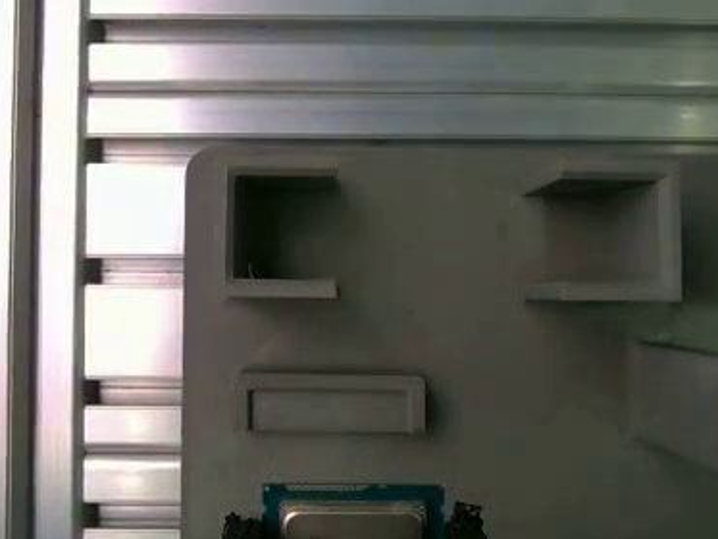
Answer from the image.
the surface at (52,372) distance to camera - 9.6in
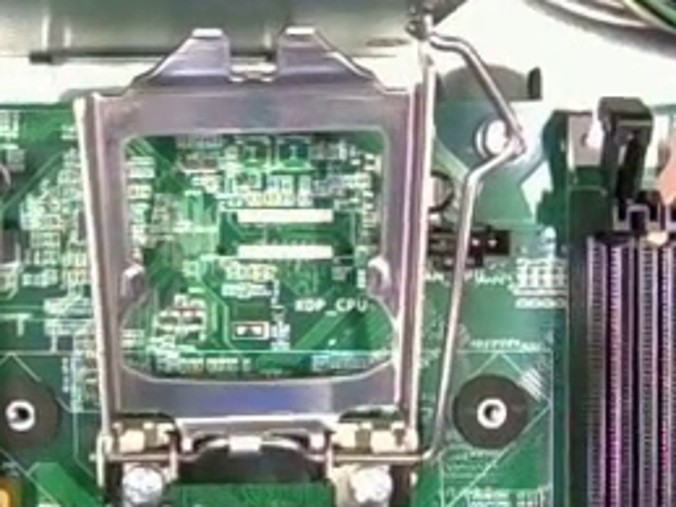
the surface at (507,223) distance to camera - 6.7in
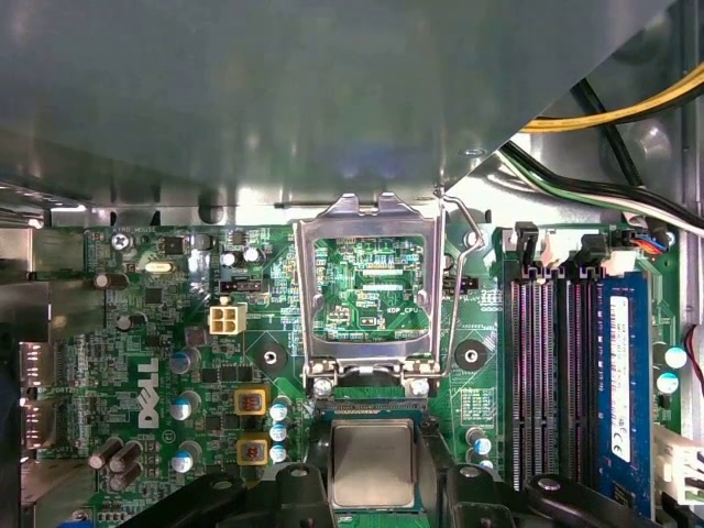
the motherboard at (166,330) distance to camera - 6.5in
